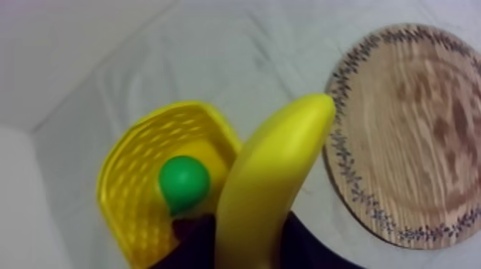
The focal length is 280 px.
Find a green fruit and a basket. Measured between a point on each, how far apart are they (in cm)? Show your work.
Green fruit: pixel (184, 182), depth ≈ 32.7 cm
Basket: pixel (136, 193), depth ≈ 33.4 cm
Difference across the image ≈ 6.8 cm
Depth difference = 33.4 - 32.7 = 0.7 cm
Total distance = sqrt(difference across the image^2 + depth difference^2) = sqrt(6.8^2 + 0.7^2) = 6.8 cm
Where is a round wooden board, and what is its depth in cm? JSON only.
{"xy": [419, 137], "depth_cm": 31.9}
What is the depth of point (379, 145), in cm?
33.0
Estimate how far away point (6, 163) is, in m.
0.395
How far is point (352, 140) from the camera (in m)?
0.337
